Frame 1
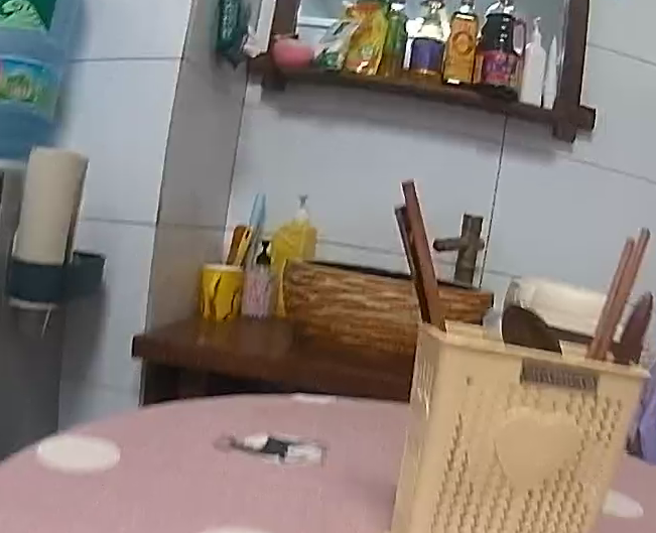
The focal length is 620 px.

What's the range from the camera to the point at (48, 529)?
Its depth is about 333 mm.
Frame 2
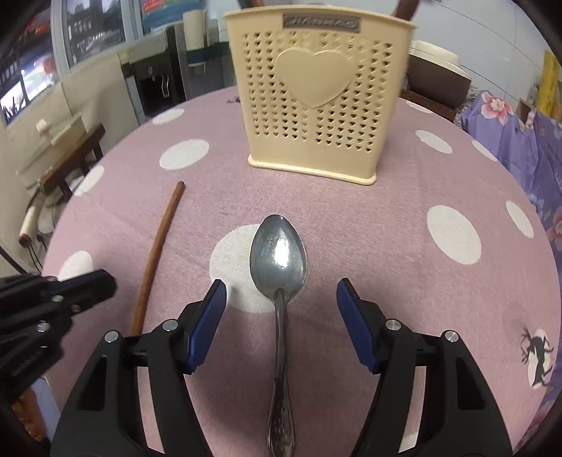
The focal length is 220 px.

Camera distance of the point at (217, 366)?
104 mm or so.
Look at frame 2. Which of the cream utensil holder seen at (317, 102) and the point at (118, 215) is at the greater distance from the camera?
The farther one is the point at (118, 215).
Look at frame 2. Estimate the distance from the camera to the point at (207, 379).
Somewhere near 98 mm.
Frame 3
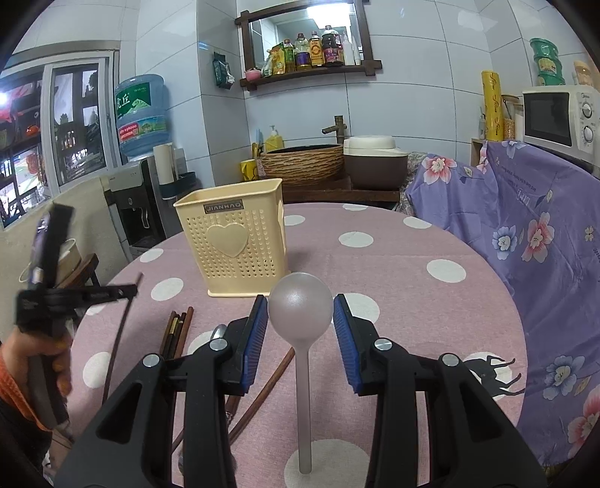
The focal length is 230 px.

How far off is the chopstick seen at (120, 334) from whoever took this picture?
Roughly 258 mm from the viewpoint.
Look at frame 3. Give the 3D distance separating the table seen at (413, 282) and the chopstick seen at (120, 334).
approx 463 mm
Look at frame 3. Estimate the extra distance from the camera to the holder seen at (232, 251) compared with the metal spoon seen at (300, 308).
It's 172 mm farther away.
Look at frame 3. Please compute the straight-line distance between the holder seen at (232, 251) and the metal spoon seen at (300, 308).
Close to 196 mm.
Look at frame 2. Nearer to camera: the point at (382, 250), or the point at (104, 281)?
The point at (104, 281) is closer to the camera.
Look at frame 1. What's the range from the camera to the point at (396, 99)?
Around 1375 mm.
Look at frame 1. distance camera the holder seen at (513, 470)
337 mm, roughly.
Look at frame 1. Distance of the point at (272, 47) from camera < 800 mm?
no
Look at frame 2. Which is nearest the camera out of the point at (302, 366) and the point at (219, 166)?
The closer one is the point at (302, 366).
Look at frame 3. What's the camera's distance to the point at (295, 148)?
1104 mm or so.
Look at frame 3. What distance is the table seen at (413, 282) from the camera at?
The camera is 315 mm from the table seen at (413, 282).
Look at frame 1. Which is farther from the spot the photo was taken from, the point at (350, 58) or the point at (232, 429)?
The point at (350, 58).
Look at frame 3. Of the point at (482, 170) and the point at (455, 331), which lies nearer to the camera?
Looks like the point at (455, 331).
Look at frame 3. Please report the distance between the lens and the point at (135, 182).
Roughly 764 mm.
